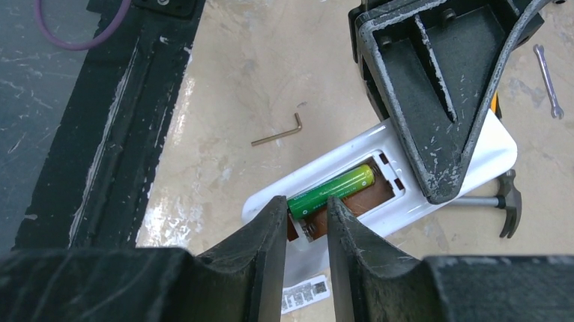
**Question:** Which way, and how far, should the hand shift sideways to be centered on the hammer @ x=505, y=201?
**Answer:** right 23.0 centimeters

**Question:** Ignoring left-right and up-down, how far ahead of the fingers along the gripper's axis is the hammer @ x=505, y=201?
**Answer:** ~13.0 centimeters

